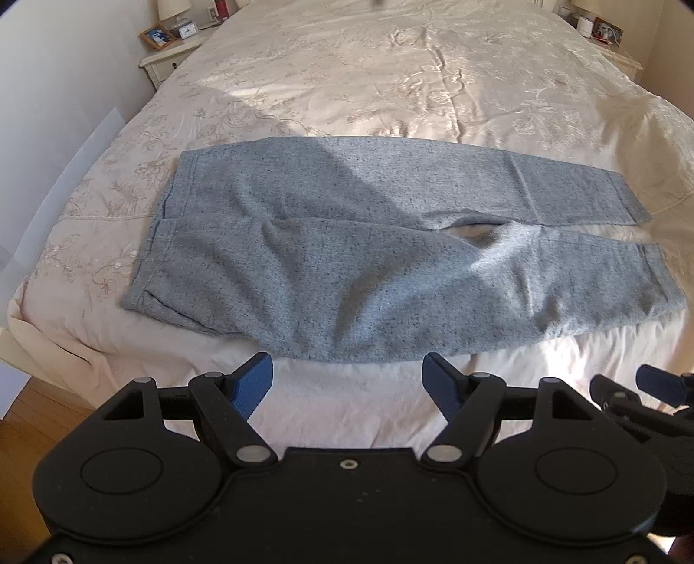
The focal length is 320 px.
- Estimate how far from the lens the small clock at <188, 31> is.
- I'd estimate 1268 mm.
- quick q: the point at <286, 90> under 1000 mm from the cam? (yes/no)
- Yes.
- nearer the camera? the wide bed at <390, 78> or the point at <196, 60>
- That would be the wide bed at <390, 78>.
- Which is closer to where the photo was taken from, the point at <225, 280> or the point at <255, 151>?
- That would be the point at <225, 280>.
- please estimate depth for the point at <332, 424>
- Approximately 328 mm.
